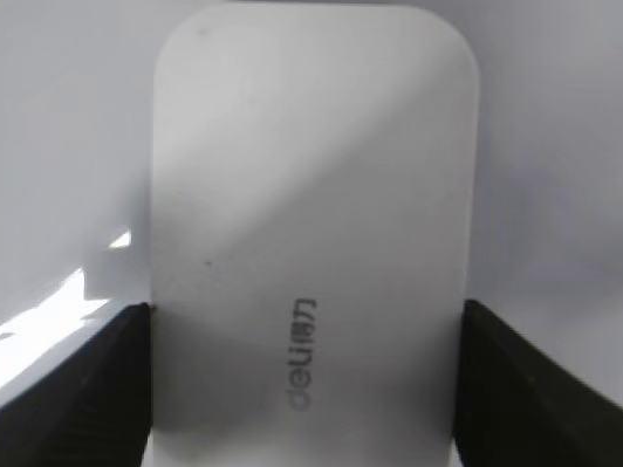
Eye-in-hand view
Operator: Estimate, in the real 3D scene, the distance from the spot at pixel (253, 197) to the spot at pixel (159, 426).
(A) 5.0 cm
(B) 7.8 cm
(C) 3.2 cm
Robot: A
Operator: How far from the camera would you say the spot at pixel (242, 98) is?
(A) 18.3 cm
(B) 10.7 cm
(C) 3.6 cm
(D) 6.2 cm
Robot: B
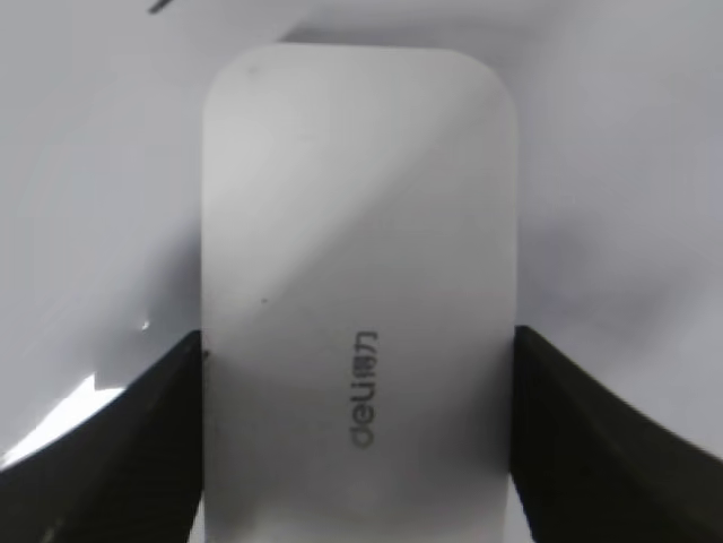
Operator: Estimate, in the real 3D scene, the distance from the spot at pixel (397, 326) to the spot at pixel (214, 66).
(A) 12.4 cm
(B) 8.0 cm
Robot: B
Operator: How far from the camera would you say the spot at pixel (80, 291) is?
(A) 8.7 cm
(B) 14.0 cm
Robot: B
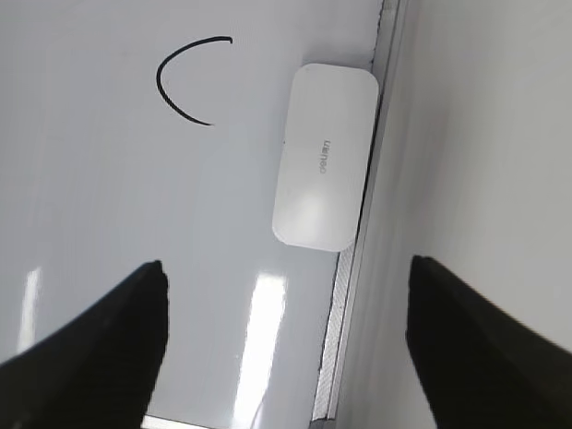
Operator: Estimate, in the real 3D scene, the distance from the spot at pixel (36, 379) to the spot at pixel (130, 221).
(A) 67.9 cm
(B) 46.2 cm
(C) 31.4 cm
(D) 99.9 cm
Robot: C
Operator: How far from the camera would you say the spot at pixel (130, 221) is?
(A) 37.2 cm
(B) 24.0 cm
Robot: A
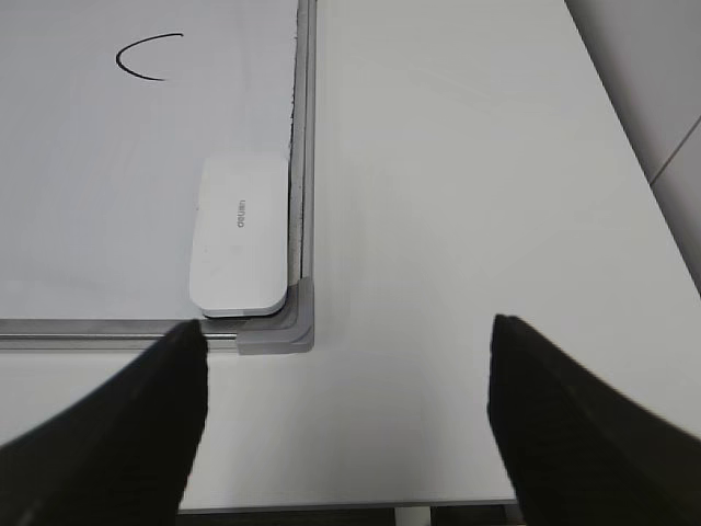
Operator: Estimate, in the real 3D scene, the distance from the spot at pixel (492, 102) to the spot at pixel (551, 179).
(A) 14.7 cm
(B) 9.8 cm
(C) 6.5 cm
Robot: B
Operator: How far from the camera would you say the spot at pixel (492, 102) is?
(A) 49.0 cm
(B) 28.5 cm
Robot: A
